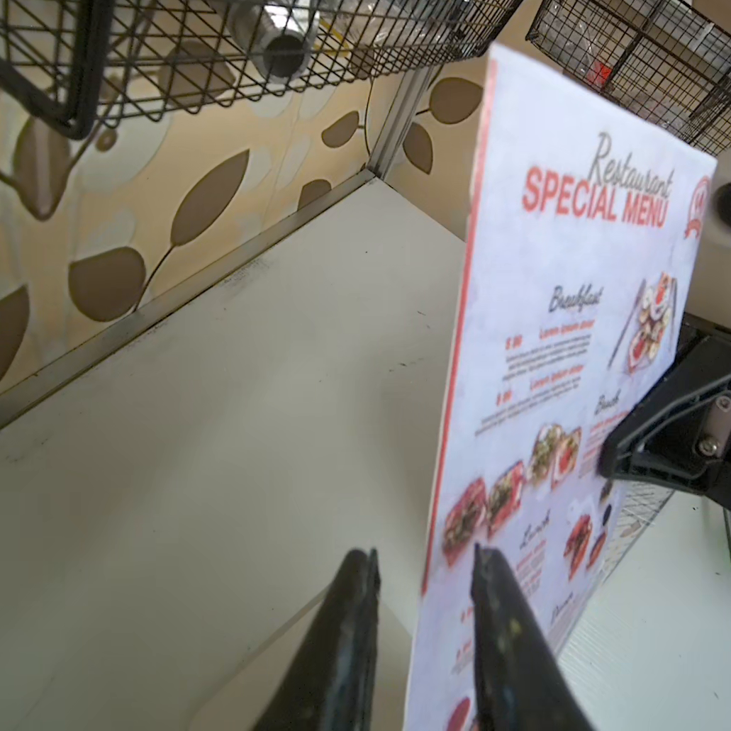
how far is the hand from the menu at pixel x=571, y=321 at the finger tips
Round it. Approx. 0.06 m
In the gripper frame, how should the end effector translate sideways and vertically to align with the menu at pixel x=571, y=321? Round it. Right 0.04 m and up 0.03 m
